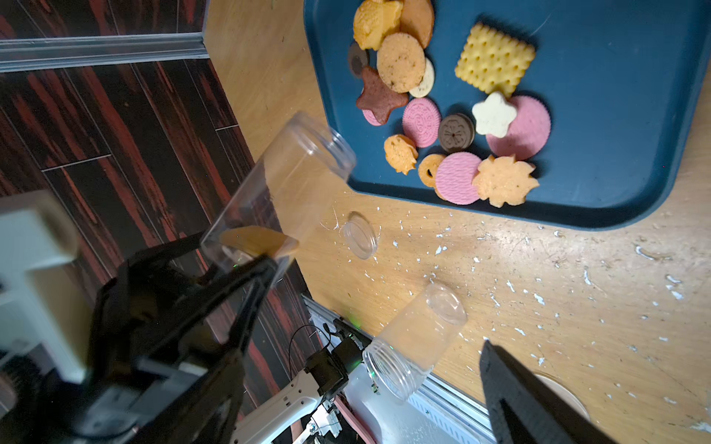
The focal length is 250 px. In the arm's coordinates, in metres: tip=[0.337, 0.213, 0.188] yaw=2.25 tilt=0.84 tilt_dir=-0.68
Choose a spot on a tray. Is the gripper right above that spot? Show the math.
Tray: pixel (616, 115)
Going straight down, the gripper lands at: (529, 197)
Gap right in the image ≈ 0.024 m
Gap up in the image ≈ 0.059 m
Image right, in the arm's axes = (cos(yaw), sin(yaw)) = (cos(2.25), sin(2.25)) = (-0.628, 0.778)
Image up, in the arm's axes = (-sin(yaw), cos(yaw)) = (-0.778, -0.628)
Move = gap right × image right + gap up × image up = 0.024 × (-0.628, 0.778) + 0.059 × (-0.778, -0.628) = (-0.061, -0.018) m
Target = tip + move = (0.337, 0.213) + (-0.061, -0.018) = (0.276, 0.195) m
Length of the move = √((-0.061)² + (-0.018)²) = 0.064 m
Lined up (within 0.02 m)? 0.064 ≥ 0.02, so no
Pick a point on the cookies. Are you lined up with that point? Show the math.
Cookies: pixel (421, 121)
Going straight down, the gripper lands at: (529, 197)
Gap right in the image ≈ -0.106 m
Gap up in the image ≈ 0.031 m
Image right, in the arm's axes = (cos(yaw), sin(yaw)) = (cos(2.25), sin(2.25)) = (-0.628, 0.778)
Image up, in the arm's axes = (-sin(yaw), cos(yaw)) = (-0.778, -0.628)
Move = gap right × image right + gap up × image up = -0.106 × (-0.628, 0.778) + 0.031 × (-0.778, -0.628) = (0.042, -0.102) m
Target = tip + move = (0.337, 0.213) + (0.042, -0.102) = (0.379, 0.111) m
Length of the move = √(0.042² + (-0.102)²) = 0.110 m
Lined up (within 0.02 m)? 0.110 ≥ 0.02, so no
